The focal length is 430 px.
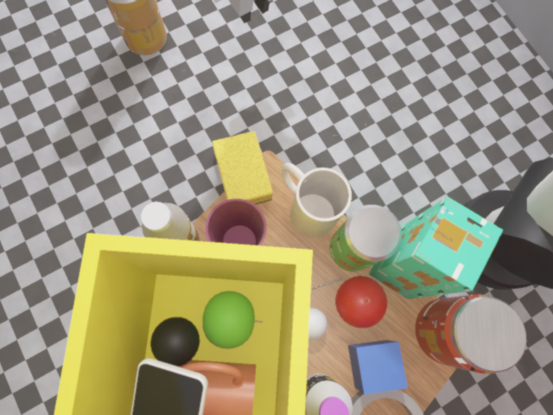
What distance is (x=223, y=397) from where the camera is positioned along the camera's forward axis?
1.604 ft

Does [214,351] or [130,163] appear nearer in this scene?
[214,351]

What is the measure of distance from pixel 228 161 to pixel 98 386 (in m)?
0.320

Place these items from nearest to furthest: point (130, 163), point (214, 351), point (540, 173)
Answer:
point (540, 173) < point (214, 351) < point (130, 163)

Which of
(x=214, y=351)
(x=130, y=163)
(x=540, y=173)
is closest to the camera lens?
(x=540, y=173)

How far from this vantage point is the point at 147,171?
0.629 meters

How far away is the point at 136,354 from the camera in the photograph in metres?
0.518

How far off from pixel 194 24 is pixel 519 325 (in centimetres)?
62.0

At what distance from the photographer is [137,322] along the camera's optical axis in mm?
515

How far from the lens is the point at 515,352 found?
46.7 centimetres

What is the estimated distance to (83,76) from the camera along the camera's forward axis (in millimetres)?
663

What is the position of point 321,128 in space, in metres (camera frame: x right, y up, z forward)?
(0.069, 0.120, 0.657)

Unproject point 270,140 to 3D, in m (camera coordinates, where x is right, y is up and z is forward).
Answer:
(-0.010, 0.101, 0.649)

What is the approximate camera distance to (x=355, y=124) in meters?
0.661

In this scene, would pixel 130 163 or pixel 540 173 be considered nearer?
pixel 540 173

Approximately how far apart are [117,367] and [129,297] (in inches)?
2.84

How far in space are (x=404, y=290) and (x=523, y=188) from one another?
0.188 meters

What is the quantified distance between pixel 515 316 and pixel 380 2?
0.528 metres

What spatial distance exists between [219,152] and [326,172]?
0.160m

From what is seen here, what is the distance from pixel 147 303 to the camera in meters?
0.551

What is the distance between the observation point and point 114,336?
43.4 centimetres

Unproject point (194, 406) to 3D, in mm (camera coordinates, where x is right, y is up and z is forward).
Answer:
(-78, -191, 414)
